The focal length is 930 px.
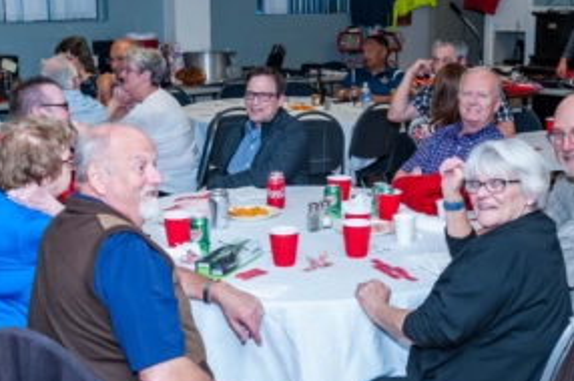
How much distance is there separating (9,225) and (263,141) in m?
2.03

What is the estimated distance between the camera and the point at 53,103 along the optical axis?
12.7ft

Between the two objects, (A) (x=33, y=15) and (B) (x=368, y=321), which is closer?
(B) (x=368, y=321)

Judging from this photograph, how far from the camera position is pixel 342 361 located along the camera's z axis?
262cm

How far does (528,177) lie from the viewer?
2.30 meters

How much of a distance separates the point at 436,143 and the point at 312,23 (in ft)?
20.6

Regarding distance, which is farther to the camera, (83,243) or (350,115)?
(350,115)

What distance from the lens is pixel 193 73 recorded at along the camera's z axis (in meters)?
8.62

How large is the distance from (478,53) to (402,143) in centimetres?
600

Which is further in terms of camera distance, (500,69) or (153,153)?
(500,69)

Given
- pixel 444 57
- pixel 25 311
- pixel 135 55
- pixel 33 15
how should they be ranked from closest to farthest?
pixel 25 311 < pixel 135 55 < pixel 444 57 < pixel 33 15

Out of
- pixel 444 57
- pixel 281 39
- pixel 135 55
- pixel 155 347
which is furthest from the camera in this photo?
pixel 281 39

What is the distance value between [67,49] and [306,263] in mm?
4425

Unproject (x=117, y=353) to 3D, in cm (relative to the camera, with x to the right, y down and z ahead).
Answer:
(-37, 36, 208)

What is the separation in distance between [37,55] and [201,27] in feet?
5.22

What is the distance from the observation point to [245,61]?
31.6ft

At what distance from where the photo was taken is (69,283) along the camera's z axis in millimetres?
2037

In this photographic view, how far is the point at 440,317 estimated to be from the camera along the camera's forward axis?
220 cm

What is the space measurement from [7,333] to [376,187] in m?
1.86

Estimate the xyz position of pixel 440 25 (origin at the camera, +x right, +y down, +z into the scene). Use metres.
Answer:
(1.87, -2.02, 11.21)

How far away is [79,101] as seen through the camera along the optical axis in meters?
4.98

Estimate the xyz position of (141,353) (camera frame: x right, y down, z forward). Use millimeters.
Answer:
(-310, 348, 2028)

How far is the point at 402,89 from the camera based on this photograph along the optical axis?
535 centimetres
